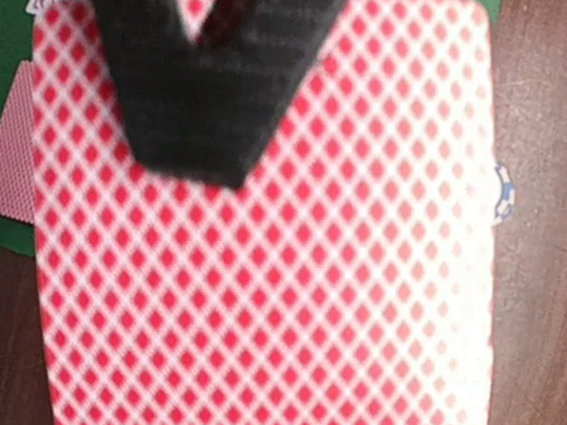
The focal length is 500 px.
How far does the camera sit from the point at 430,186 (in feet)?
0.210

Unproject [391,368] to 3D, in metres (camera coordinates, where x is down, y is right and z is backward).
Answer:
(0.021, 0.015, -0.066)

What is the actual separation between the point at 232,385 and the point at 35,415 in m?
0.270

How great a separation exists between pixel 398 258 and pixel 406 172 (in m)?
0.011

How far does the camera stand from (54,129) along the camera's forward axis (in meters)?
0.061

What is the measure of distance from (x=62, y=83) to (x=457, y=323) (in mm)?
62

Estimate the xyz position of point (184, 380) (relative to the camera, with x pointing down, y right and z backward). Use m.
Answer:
(0.023, -0.013, -0.064)

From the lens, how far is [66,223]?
0.204 ft

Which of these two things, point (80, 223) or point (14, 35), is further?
point (14, 35)

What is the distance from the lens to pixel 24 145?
0.269 meters

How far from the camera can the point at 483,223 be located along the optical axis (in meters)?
0.065

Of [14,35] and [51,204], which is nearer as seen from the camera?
[51,204]

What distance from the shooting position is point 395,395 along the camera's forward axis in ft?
0.216

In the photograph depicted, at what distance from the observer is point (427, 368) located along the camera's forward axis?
0.066 m

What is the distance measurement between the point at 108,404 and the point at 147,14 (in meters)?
0.051

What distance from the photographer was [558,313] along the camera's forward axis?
278 mm

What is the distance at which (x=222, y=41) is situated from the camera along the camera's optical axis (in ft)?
0.186

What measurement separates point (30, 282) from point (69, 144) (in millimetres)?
250

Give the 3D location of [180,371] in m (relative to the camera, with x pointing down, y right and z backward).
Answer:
(0.021, -0.014, -0.064)

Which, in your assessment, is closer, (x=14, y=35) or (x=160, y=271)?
(x=160, y=271)

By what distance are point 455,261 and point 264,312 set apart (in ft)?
0.087
